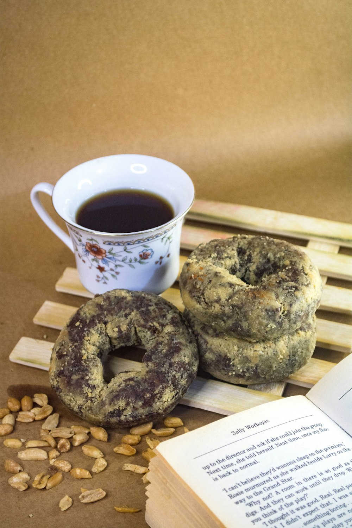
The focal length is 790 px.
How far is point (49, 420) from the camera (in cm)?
44.2
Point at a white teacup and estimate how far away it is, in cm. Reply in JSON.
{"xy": [121, 249], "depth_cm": 46.4}
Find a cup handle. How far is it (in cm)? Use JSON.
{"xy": [46, 214], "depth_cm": 50.8}
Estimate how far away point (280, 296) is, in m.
0.419
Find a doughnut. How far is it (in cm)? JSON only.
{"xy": [112, 334], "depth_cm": 44.5}
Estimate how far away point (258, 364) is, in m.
0.435
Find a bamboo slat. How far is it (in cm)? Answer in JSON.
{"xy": [191, 398], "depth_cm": 44.5}
